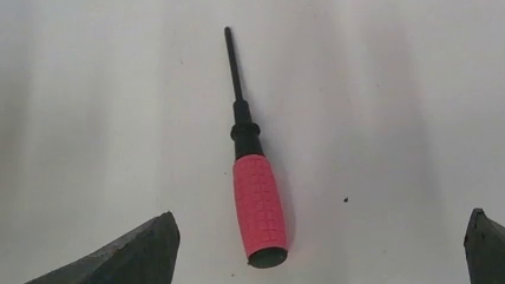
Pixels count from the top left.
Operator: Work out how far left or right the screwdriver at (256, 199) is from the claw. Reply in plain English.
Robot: Something like 1.2 inches to the left.
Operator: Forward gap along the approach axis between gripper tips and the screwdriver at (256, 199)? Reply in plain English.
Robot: Around 2.3 inches forward.
